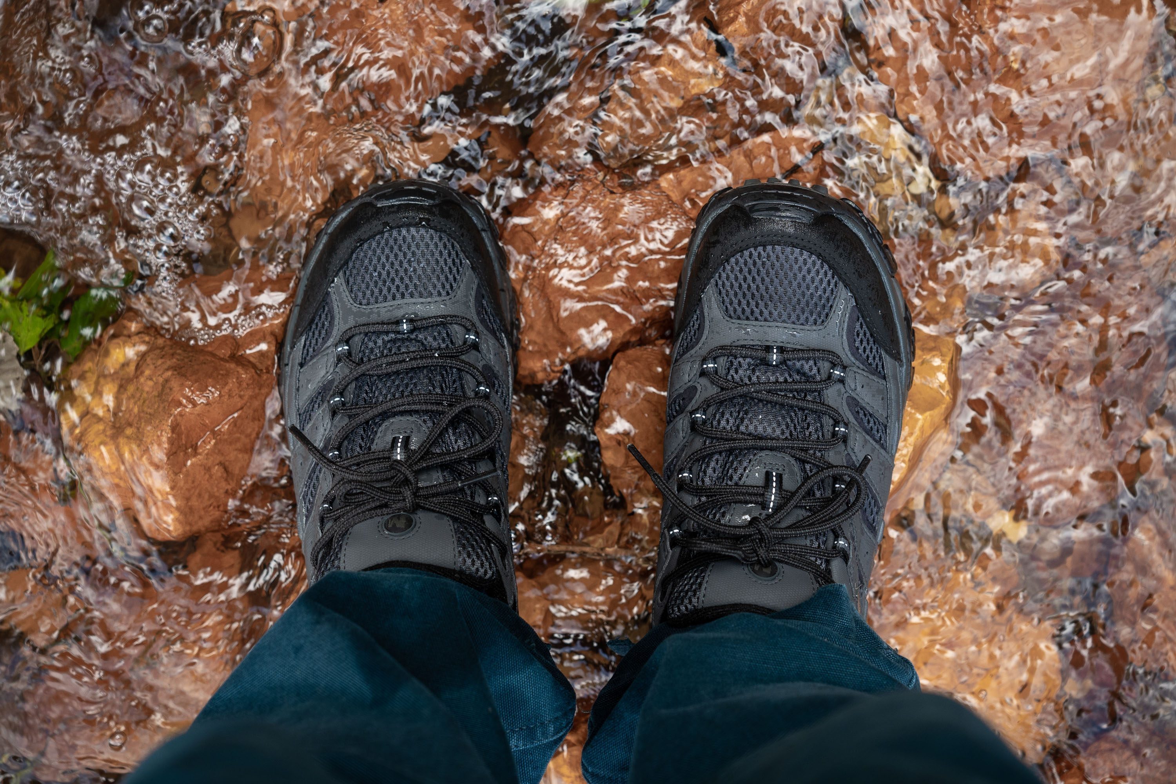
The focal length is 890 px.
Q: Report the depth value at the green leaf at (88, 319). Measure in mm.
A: 469 mm
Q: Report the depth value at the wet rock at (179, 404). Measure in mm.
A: 450 mm
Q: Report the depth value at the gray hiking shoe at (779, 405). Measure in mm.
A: 440 mm
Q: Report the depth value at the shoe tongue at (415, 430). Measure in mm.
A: 427 mm
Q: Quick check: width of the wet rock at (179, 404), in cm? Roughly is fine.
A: 10 cm
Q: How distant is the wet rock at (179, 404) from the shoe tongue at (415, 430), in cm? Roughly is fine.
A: 13 cm
